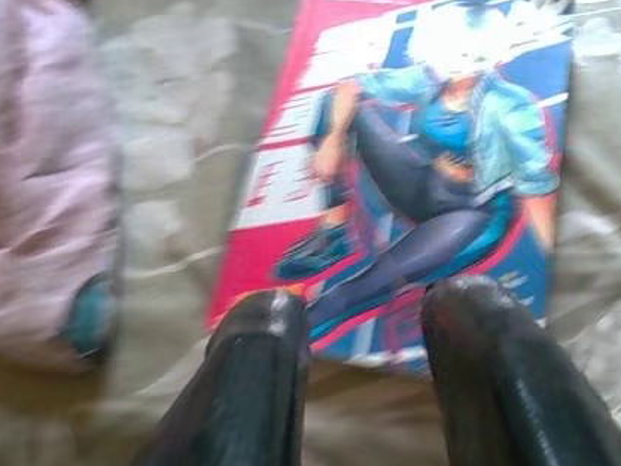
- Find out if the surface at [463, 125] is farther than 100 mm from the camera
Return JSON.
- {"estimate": true}
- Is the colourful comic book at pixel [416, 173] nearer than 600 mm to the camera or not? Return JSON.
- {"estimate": true}
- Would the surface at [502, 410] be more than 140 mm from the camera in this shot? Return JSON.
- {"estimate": false}
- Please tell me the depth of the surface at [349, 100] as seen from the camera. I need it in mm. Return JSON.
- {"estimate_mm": 308}
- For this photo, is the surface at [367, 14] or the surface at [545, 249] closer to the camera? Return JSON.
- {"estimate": "surface at [545, 249]"}
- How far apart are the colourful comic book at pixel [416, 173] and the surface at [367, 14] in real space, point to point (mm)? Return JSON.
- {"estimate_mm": 103}
